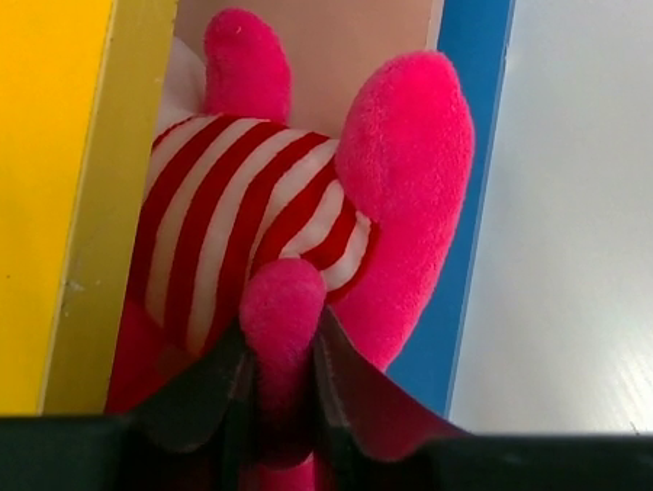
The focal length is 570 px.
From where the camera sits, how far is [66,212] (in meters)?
0.074

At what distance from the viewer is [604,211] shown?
0.299 meters

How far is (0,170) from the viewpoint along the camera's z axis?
0.266 feet

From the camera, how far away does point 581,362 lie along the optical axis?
0.968ft

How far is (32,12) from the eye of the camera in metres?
0.082

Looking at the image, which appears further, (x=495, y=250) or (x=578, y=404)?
(x=495, y=250)

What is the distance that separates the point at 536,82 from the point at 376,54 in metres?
0.153

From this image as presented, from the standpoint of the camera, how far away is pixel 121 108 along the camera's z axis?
0.079 m

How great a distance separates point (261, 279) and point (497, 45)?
0.857 ft

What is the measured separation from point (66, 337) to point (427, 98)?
94mm

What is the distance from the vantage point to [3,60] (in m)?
0.084

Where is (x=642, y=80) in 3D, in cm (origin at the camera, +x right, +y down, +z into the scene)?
(16.0, -8.3, 29.9)

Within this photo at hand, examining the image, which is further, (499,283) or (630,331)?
(499,283)

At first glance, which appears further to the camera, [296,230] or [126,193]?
[296,230]

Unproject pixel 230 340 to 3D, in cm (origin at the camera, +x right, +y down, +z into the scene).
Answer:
(-2.0, 1.9, 11.3)

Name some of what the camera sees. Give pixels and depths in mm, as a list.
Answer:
- plush doll (245, 225): 142 mm

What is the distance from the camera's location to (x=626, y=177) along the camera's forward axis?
0.973 feet
